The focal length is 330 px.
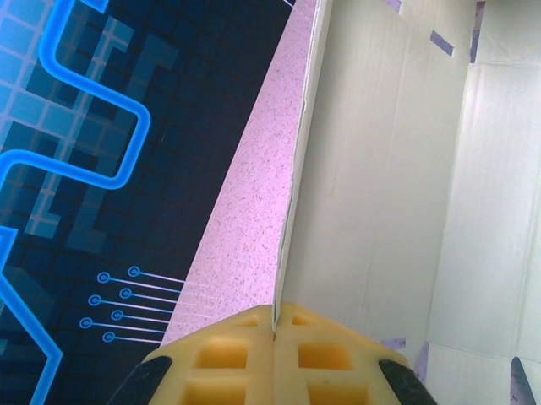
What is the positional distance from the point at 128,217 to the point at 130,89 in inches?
7.25

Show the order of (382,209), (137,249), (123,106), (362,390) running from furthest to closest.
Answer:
1. (137,249)
2. (123,106)
3. (382,209)
4. (362,390)

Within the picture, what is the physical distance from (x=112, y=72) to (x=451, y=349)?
48.7 cm

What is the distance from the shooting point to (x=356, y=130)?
130 mm

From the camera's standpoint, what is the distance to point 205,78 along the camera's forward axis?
50.7 cm

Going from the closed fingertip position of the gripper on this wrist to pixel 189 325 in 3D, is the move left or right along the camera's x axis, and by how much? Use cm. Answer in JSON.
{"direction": "left", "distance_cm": 12.2}

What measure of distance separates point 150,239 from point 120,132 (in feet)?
0.545

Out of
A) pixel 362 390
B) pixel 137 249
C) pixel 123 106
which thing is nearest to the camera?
pixel 362 390

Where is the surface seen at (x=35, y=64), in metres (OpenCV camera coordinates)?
(-0.292, -0.171, 0.404)

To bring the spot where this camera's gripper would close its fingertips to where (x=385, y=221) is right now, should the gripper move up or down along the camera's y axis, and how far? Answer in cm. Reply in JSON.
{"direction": "up", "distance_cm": 2.6}

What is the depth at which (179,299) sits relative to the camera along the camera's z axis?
548 millimetres

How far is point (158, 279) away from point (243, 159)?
237 millimetres

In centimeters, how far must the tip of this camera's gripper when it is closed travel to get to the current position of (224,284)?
37.0

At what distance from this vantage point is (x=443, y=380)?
0.162 metres

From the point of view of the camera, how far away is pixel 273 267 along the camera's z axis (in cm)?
37.3

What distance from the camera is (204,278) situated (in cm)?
50.0

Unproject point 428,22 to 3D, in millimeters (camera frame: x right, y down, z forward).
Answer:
(72, -82, 149)

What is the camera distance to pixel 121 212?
485mm

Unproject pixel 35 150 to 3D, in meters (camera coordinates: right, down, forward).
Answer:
(-0.303, -0.067, 0.421)

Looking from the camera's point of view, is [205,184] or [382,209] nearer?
[382,209]

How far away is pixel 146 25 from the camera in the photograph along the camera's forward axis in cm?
45.4

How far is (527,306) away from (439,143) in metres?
0.092

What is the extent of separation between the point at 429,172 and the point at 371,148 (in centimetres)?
4.2

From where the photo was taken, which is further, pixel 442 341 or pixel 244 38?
pixel 244 38

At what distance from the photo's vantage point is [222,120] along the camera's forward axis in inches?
20.97

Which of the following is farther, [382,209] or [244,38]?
[244,38]

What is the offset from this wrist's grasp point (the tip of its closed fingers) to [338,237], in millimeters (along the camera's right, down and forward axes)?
(24, -21, 30)
